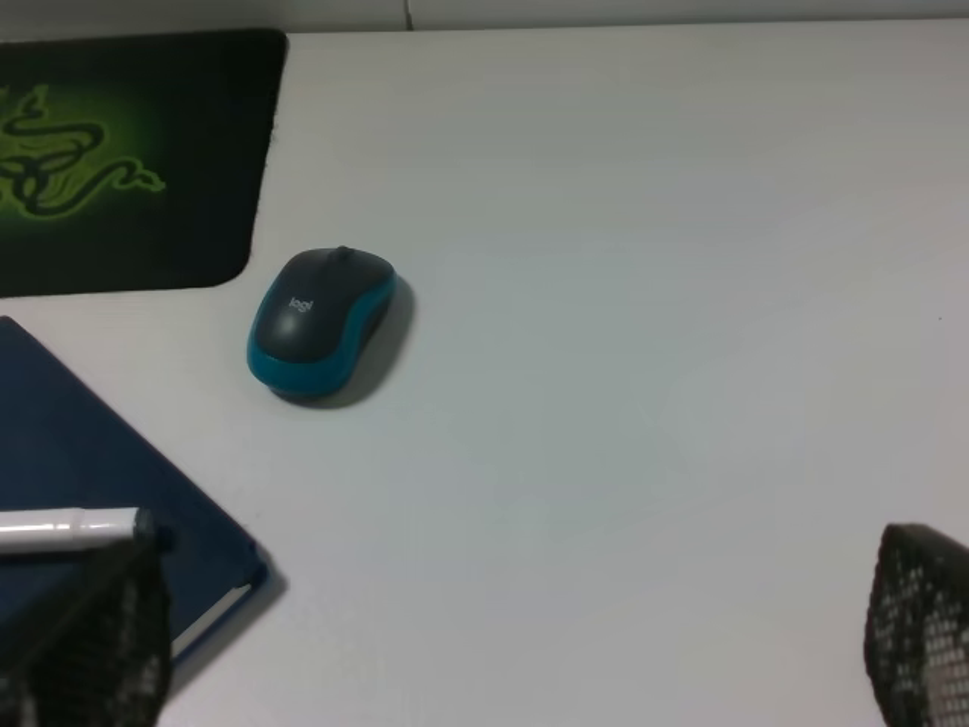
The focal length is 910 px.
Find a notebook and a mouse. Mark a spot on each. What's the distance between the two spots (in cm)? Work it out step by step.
Notebook: at (76, 471), depth ≈ 42.0 cm
Mouse: at (321, 318), depth ≈ 43.1 cm
Difference across the image ≈ 13.0 cm
Depth difference = 43.1 − 42.0 = 1.1 cm
Straight-line distance = √(difference across the image² + depth difference²) = √(13.0² + 1.1²) = 13.0 cm
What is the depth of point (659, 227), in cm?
49.8
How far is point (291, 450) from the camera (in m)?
0.43
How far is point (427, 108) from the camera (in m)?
0.57
